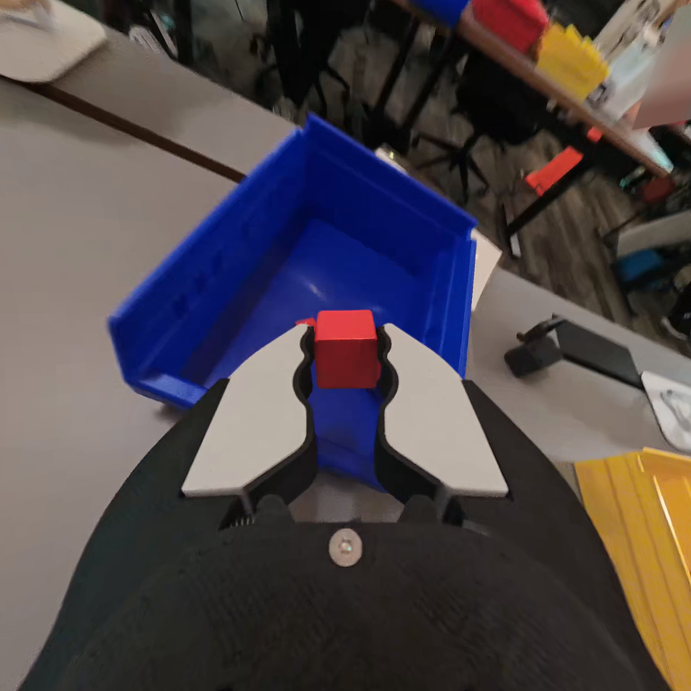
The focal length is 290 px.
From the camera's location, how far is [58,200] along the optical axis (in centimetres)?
26.3

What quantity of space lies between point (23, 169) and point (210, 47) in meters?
2.205

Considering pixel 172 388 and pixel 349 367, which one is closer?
pixel 349 367

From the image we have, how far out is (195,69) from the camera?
1.571m

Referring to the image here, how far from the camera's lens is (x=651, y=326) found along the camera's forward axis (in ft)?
7.863

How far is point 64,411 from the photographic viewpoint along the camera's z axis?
20.3cm

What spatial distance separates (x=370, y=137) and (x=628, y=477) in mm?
1976

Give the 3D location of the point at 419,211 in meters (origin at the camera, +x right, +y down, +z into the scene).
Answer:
(0.085, -0.155, 0.334)

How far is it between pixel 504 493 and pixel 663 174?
2.123 metres

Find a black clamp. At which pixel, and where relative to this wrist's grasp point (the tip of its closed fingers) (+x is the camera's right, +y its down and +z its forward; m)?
[556,353], offset (0.353, 0.022, 0.340)

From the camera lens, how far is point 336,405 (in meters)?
0.279

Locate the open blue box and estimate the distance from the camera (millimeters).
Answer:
(179,284), 188 millimeters

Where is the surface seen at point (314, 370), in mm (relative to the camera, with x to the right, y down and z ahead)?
(-27, 22, 254)

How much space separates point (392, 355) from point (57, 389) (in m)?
0.246

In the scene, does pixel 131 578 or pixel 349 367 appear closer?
pixel 131 578

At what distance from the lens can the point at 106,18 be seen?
4.268 ft

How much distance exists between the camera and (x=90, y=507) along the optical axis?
188mm

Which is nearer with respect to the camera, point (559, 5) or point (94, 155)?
point (94, 155)

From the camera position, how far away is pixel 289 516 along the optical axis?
0.058 metres

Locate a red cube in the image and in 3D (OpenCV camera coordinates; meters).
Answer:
[346, 347], at (0.000, 0.001, 0.134)
